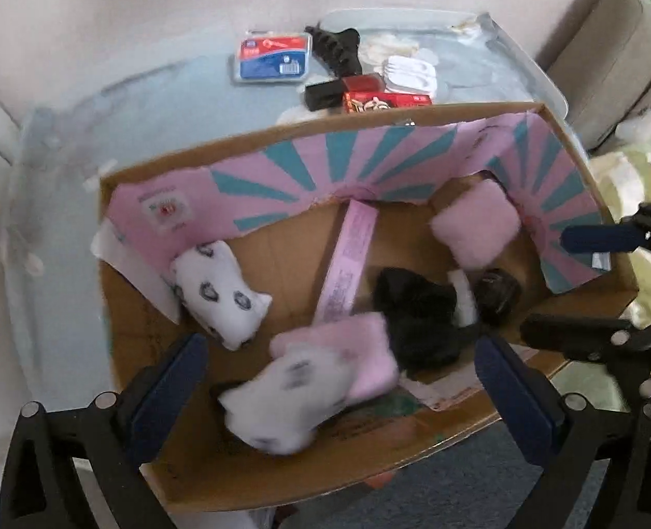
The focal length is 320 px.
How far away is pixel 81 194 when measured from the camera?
24.7 cm

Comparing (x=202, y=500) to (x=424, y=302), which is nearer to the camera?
(x=202, y=500)

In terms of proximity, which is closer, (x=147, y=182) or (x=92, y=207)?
(x=147, y=182)

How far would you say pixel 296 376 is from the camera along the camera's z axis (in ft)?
0.612

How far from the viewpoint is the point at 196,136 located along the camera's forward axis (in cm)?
26.6

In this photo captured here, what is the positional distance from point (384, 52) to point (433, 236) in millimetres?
223

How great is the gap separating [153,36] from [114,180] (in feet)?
0.788

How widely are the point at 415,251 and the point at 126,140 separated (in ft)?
1.001

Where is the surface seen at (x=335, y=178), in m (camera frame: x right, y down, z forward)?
(0.007, -0.062, 0.225)

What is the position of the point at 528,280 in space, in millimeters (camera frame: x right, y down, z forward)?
(187, 14, 252)

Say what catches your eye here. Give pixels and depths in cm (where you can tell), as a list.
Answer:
- open cardboard box (321, 136)
- blurred white printed sock (285, 403): 17.9 cm

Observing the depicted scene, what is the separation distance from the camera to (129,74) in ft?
0.922

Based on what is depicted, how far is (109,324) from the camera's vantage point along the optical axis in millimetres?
134

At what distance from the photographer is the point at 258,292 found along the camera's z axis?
23.5cm

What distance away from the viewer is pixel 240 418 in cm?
17.7

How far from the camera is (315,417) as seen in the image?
179 mm

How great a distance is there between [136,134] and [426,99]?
0.967 ft

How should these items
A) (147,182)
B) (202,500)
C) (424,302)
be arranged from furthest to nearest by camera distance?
1. (424,302)
2. (147,182)
3. (202,500)
